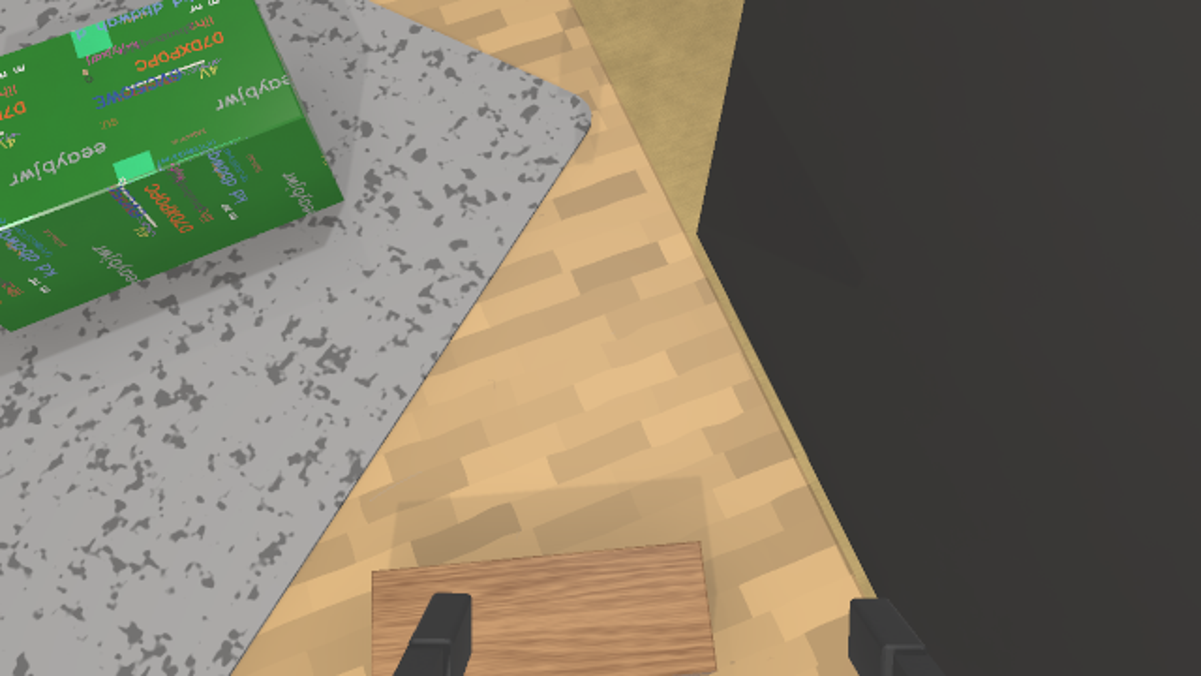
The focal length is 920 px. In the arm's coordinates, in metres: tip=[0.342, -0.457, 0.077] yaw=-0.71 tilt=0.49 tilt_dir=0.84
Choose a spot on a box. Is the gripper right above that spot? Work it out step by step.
Box: pixel (147, 151)
Where the gripper would land: (631, 667)
Gap right in the picture: about -0.181 m
Gap up in the picture: about 0.177 m
Picture right, in the arm's axes = (cos(yaw), sin(yaw)) = (cos(-0.71), sin(-0.71)) = (0.758, -0.652)
Picture up, in the arm's axes = (-sin(yaw), cos(yaw)) = (0.652, 0.758)
Move = gap right * picture right + gap up * picture up = -0.181 * (0.758, -0.652) + 0.177 * (0.652, 0.758) = (-0.022, 0.252) m
Target = tip + move = (0.342, -0.457) + (-0.022, 0.252) = (0.320, -0.205) m
Distance to move = sqrt((-0.022)^2 + 0.252^2) = 0.253 m
Lined up (within 0.02 m)? 0.253 >= 0.02, so no
